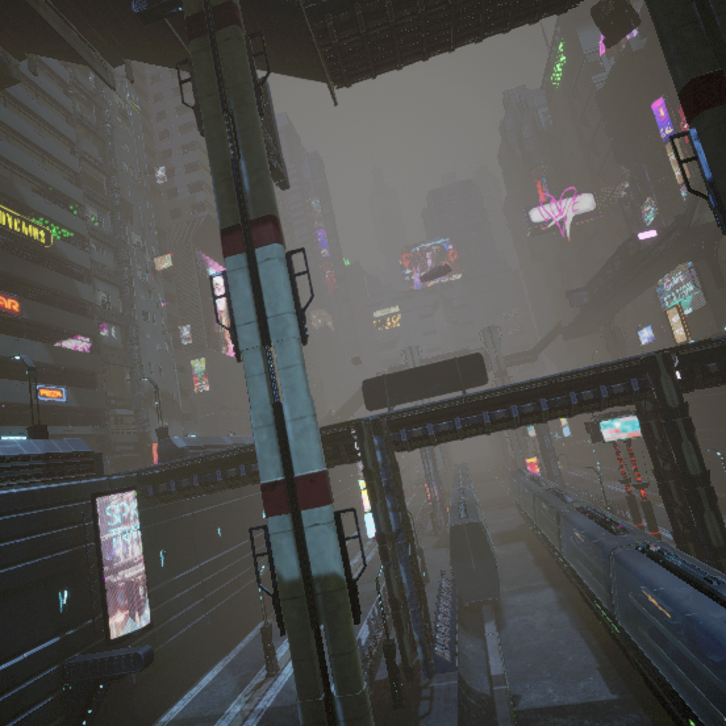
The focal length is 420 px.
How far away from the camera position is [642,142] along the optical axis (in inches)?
2291

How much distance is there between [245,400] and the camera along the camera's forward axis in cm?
6082

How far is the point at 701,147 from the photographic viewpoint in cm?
1237

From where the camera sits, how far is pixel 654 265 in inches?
1693

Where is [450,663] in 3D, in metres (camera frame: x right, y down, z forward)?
(4.03, 13.79, 18.39)

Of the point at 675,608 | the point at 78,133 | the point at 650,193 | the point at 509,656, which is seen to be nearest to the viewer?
the point at 675,608

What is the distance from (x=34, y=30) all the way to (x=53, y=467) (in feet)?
78.5

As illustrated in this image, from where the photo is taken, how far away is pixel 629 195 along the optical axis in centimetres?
5981

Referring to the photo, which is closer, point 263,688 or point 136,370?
point 263,688

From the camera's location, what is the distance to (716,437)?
35622 mm

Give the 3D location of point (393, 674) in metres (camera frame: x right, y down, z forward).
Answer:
(1.31, 12.95, 16.79)

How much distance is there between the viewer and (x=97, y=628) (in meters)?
18.5

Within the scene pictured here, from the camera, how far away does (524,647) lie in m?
20.8

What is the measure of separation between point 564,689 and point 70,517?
74.1 ft

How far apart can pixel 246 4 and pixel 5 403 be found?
26414 millimetres

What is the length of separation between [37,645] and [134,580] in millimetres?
3799

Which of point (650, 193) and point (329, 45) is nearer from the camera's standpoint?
point (329, 45)

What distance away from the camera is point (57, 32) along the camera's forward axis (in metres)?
23.6

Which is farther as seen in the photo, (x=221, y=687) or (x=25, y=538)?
(x=221, y=687)

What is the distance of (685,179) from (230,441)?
106 ft

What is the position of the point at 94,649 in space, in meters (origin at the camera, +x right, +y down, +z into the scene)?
(-11.44, 12.29, 18.06)

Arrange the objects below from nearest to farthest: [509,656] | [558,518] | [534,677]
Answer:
[534,677] → [509,656] → [558,518]

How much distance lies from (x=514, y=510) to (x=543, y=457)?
10.2 metres
